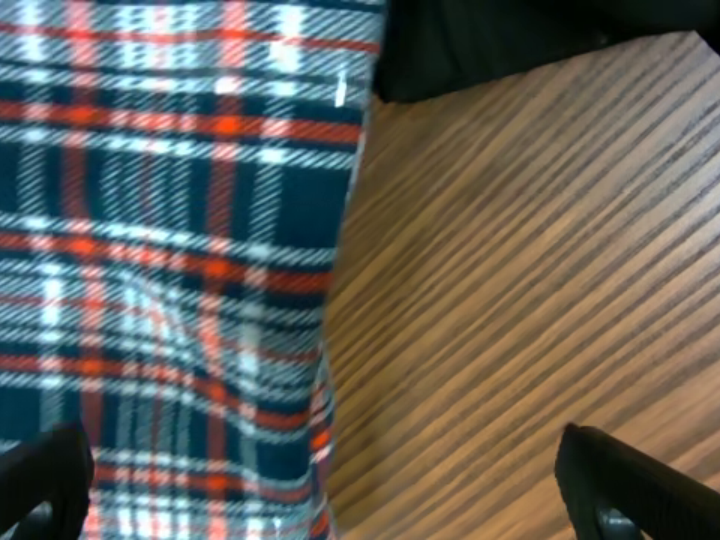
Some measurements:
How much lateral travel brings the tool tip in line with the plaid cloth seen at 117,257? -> 2.3 inches left
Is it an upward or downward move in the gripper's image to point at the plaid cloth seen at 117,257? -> up
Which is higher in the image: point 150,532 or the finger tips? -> the finger tips
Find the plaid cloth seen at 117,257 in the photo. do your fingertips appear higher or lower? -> lower
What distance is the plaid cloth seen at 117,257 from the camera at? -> 5.2 inches
